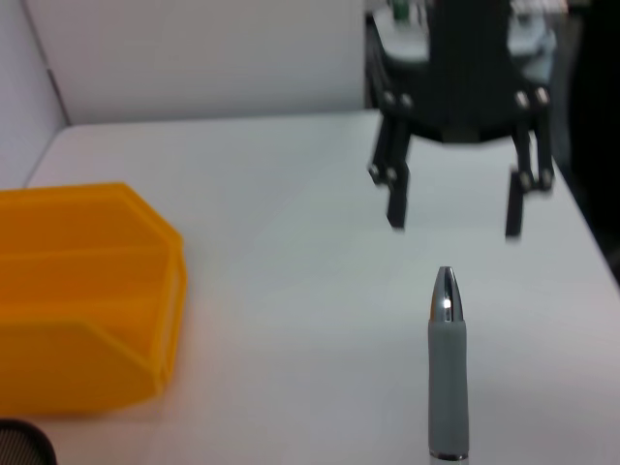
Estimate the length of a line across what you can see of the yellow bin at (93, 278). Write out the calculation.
Actual span ≈ 17.0 cm
Opposite edges: (93, 185), (93, 412)
Apparent span = 412 - 185 = 227 px
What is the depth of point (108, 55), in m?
0.719
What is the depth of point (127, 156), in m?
0.705
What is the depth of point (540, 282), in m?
0.523
